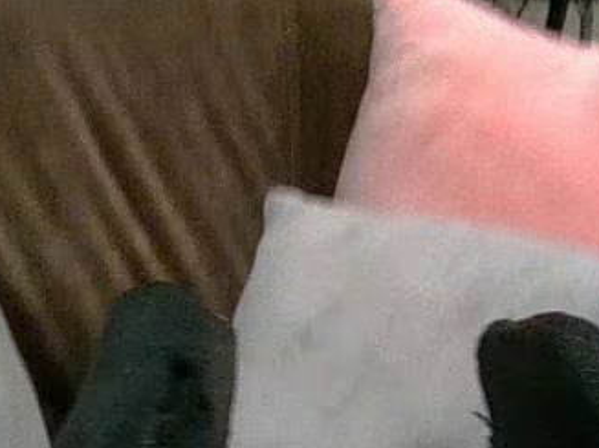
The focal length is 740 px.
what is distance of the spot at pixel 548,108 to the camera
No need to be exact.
41 centimeters

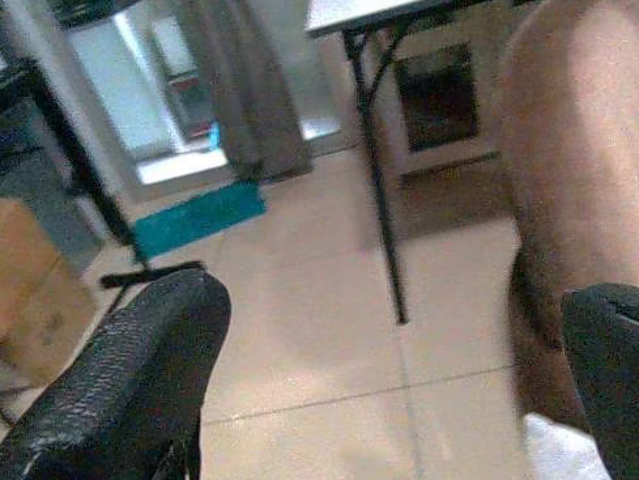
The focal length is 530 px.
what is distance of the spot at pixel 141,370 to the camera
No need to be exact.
7 centimeters

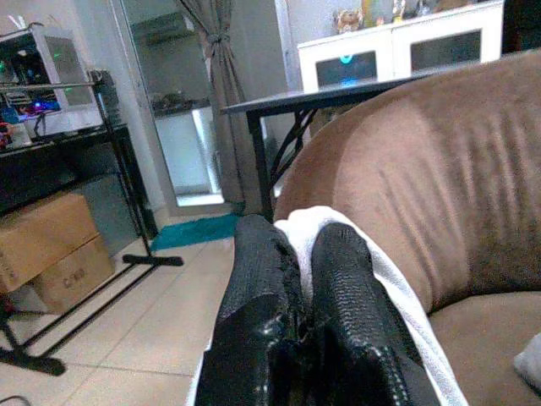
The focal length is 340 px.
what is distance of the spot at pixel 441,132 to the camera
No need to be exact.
55 centimeters

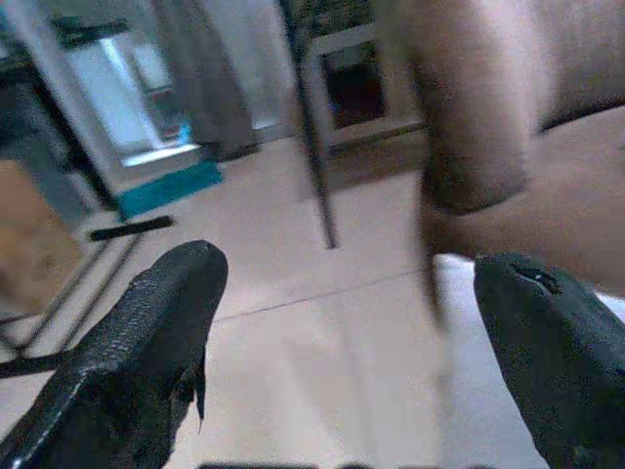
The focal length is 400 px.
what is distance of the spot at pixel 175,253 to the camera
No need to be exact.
9 centimeters

